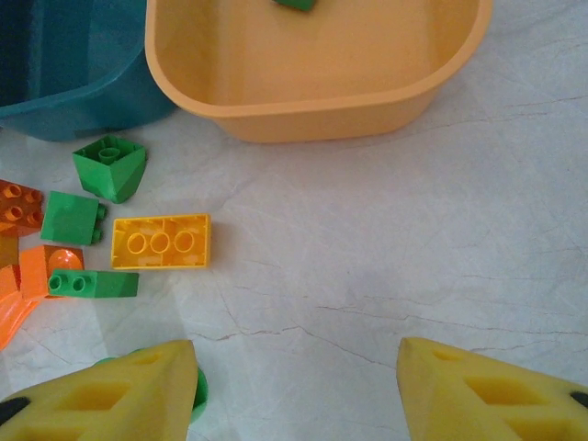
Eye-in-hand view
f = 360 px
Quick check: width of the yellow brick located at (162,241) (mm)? approximately 32 mm
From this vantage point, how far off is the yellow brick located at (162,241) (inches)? approximately 8.6 in
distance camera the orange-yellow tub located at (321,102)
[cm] approximately 15.8 cm
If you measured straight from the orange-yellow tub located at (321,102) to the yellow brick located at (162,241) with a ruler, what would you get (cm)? approximately 12.6 cm
